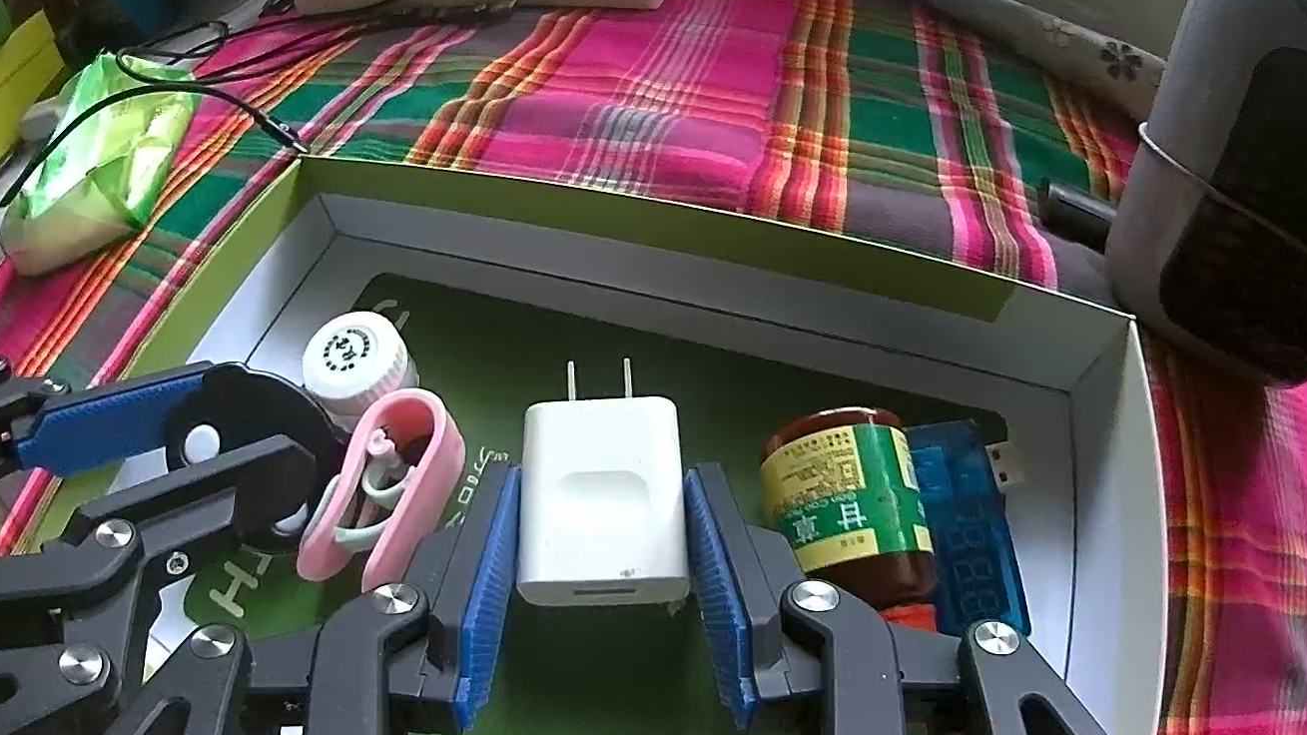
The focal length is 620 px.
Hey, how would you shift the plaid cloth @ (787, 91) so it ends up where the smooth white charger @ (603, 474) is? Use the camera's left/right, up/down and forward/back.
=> 7.9 cm to the left, then 12.7 cm down, then 12.2 cm back
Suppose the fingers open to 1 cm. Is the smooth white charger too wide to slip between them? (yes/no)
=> yes
